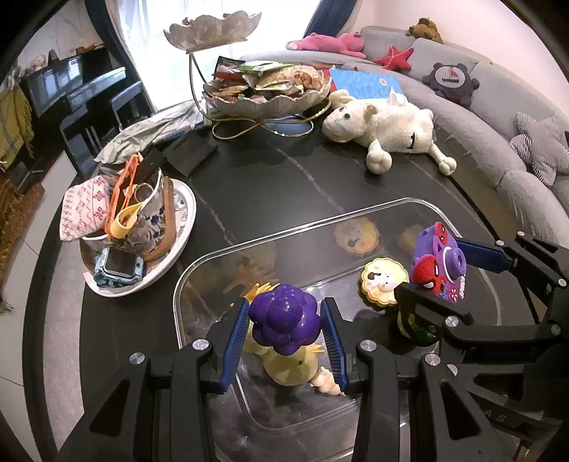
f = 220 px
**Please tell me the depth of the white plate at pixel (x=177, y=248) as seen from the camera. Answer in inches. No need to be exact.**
9 in

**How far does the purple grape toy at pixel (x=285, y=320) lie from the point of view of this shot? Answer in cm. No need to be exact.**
10 cm

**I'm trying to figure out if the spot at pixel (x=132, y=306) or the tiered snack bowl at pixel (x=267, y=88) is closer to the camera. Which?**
the spot at pixel (x=132, y=306)

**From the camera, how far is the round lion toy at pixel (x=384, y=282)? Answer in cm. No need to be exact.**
22 cm

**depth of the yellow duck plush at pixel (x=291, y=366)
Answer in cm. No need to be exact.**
15 cm

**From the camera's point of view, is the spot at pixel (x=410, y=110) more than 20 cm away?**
yes

